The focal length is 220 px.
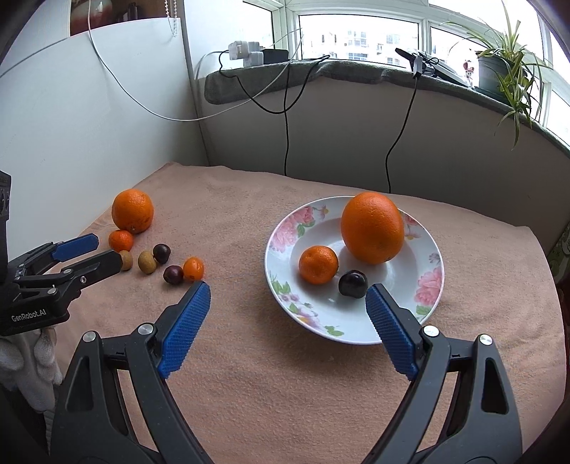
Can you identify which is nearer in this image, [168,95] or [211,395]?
[211,395]

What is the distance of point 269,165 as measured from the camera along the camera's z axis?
531 millimetres

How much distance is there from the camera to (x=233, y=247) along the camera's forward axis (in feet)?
0.85

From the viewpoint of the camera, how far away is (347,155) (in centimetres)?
43.6

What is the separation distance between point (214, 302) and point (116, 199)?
8.83 inches

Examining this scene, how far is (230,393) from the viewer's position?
134 millimetres

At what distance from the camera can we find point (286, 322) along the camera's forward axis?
18.4cm

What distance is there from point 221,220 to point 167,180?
0.712 feet

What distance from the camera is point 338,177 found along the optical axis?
1.564 feet

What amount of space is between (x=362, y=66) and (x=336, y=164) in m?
0.22

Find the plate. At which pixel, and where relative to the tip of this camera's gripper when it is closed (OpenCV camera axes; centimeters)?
(285, 228), offset (-0.2, -3.3, 10.7)

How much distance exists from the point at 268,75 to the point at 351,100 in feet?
0.59

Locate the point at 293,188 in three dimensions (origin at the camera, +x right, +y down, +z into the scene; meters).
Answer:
(0.011, -0.057, 0.341)

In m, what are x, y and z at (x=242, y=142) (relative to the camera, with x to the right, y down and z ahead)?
(-0.112, -0.210, 0.522)

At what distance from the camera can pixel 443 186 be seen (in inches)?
15.21

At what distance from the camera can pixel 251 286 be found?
218mm

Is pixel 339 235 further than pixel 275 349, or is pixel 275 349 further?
pixel 339 235

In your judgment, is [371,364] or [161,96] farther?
[161,96]
